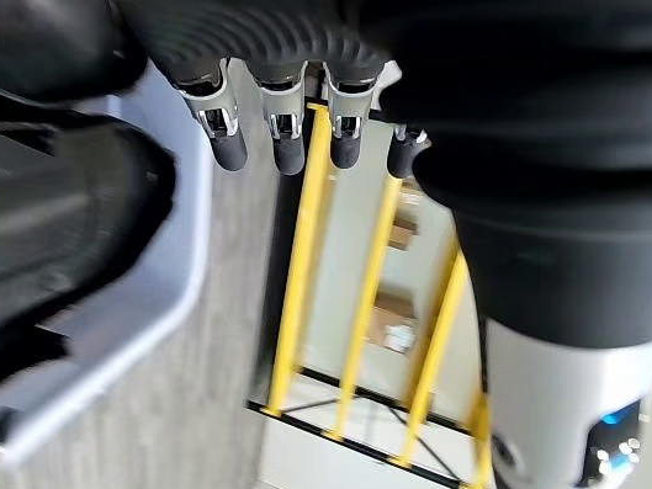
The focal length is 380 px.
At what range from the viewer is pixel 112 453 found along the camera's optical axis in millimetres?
852

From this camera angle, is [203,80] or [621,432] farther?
[203,80]

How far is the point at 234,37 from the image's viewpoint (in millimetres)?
83

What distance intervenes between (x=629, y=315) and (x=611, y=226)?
1.5 cm

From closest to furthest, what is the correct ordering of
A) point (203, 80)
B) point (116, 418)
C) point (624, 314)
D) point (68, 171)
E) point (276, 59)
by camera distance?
point (624, 314)
point (276, 59)
point (203, 80)
point (68, 171)
point (116, 418)

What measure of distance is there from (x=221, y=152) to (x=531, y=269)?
0.131 metres

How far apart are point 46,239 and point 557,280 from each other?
0.808 ft

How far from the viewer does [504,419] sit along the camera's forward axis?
0.072 m

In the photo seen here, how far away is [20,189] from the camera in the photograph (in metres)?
0.190

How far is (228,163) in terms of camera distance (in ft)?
0.546

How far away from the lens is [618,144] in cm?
4.7

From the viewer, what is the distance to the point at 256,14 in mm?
74

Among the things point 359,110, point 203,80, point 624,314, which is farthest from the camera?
point 359,110

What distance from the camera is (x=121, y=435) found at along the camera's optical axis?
86.7 cm

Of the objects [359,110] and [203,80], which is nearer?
[203,80]

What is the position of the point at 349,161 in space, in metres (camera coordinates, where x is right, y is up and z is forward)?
(0.011, 0.039, 0.183)

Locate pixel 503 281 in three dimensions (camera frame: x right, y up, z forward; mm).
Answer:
(28, -6, 63)

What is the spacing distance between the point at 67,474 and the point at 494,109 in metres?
0.987

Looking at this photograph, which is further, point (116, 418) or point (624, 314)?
point (116, 418)

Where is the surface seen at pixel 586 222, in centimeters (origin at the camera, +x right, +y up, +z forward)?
(3.3, 0.3, 5.1)

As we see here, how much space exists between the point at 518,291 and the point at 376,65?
80mm

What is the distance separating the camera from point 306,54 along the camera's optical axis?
8.7 cm

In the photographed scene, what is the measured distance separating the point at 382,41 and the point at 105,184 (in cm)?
23.5
